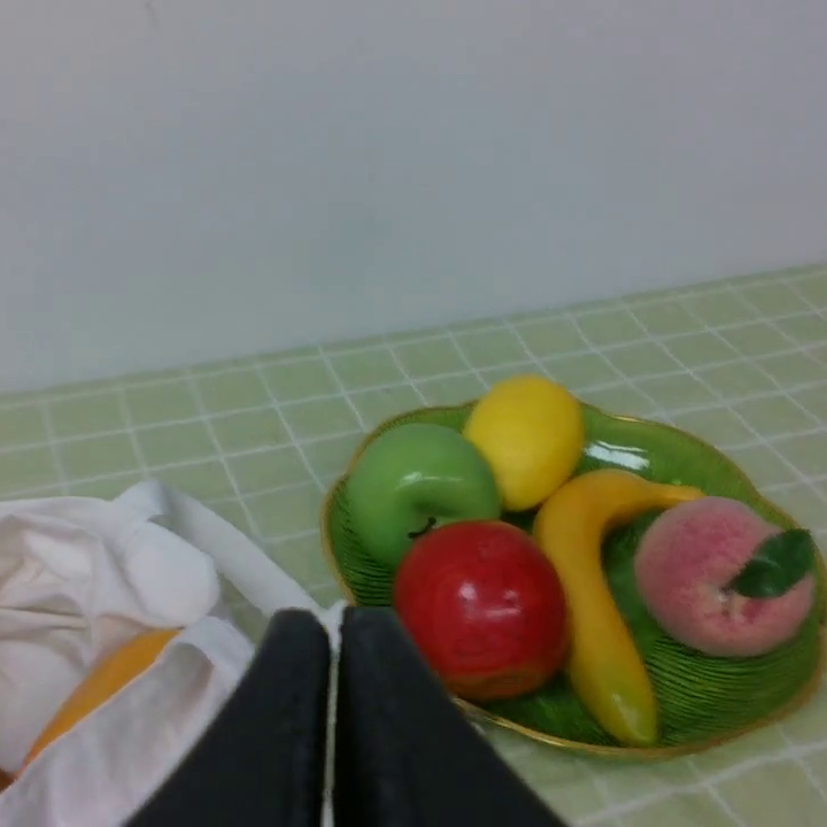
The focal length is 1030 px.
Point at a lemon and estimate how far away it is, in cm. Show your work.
Pixel: (526, 426)
Endpoints: (501, 382), (558, 486)
Span in pixels = √((558 - 501)² + (486 - 382)²) = 119 px
Actual span ≈ 6.5 cm
Distance from the camera = focal length × actual span / span in pixels = 1030 × 6.5 / 119 = 56.3 cm
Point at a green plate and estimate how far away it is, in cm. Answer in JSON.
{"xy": [726, 696], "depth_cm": 48.8}
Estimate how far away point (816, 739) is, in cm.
48.2
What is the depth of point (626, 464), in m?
0.591
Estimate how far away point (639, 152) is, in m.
0.707
